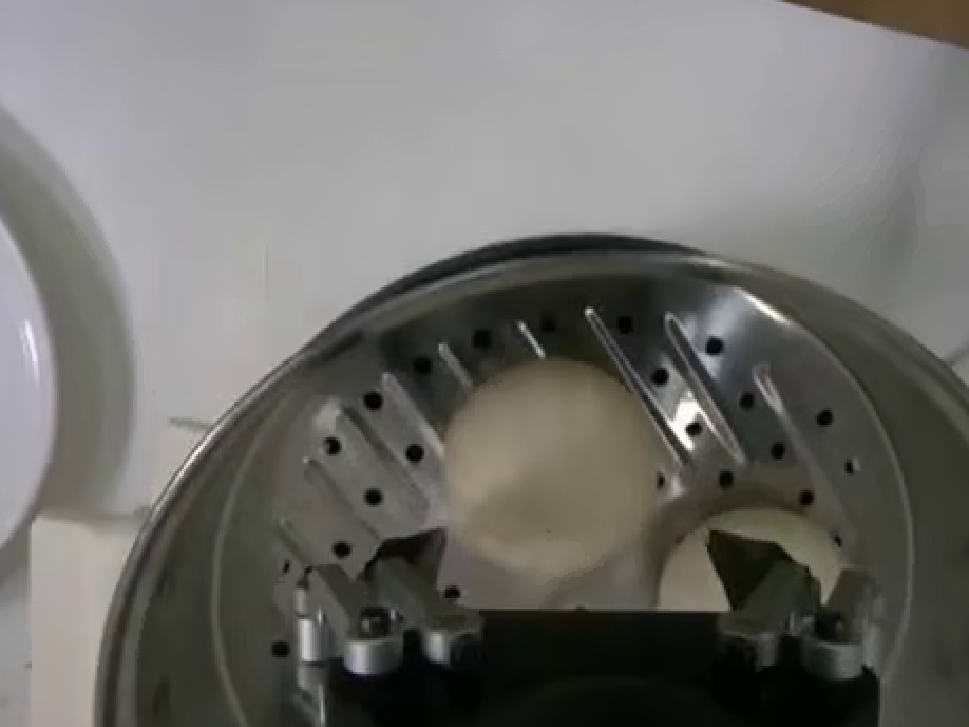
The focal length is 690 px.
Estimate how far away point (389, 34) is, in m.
0.355
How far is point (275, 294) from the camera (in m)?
0.378
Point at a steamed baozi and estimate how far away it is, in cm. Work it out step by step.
Pixel: (543, 465)
Opposite edges: (552, 362), (552, 580)
Size in pixels = 580 - 362 = 218 px
Real size ≈ 7.2 cm
Distance from the camera = focal length · real size / size in pixels = 690 · 7.2 / 218 = 22.8 cm
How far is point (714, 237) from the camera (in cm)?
39.8
